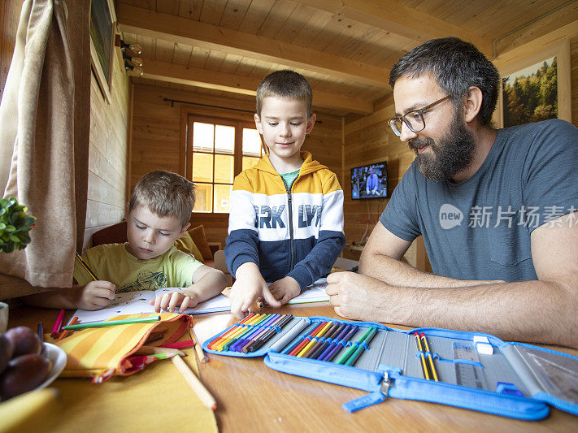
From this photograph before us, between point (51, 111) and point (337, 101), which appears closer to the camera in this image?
point (51, 111)

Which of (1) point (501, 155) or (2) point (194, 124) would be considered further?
(2) point (194, 124)

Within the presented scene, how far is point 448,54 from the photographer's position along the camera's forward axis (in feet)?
3.38

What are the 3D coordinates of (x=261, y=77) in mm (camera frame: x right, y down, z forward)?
(-393, -1989, 4757)

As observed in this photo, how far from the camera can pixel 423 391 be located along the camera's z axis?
15.8 inches

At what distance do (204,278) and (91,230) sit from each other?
4.44 feet

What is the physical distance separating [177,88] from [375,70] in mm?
2930

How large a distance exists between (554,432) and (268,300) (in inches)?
22.4

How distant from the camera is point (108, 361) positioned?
1.49 ft

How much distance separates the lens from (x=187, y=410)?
0.38m

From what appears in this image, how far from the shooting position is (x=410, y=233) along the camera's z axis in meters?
1.22

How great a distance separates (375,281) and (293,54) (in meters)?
3.64

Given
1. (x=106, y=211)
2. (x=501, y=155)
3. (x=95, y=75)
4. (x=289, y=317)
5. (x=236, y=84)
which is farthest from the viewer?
(x=236, y=84)

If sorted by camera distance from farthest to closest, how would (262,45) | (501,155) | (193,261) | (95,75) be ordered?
(262,45) → (95,75) → (193,261) → (501,155)

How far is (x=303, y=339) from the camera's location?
1.78ft

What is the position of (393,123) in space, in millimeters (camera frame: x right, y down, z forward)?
(365, -327, 1155)

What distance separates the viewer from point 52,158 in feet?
2.44

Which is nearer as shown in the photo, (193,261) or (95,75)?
(193,261)

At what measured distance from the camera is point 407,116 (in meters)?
1.08

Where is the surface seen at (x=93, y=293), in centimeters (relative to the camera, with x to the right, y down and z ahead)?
(-46, 18, 79)

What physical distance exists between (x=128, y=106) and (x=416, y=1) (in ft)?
12.5

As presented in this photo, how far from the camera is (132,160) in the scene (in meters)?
4.83

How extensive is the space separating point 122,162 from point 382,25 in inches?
128
